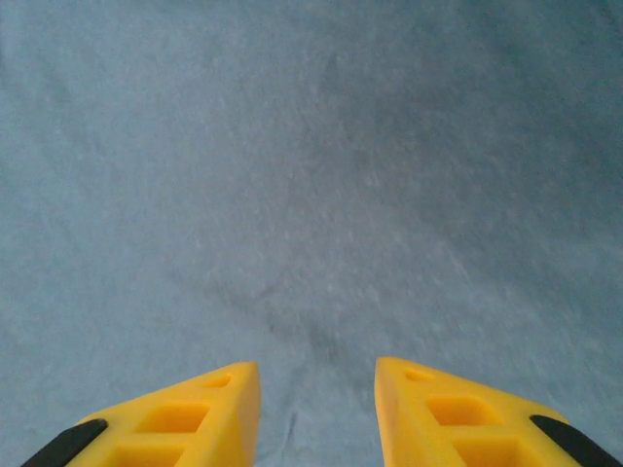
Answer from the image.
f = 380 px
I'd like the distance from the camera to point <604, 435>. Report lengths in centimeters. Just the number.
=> 13.1
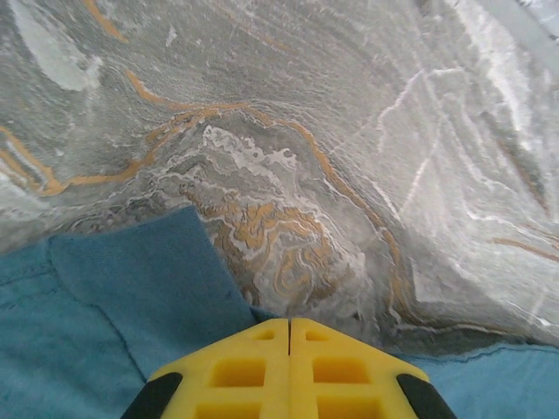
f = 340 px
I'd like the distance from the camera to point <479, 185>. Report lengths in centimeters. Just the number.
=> 15.4
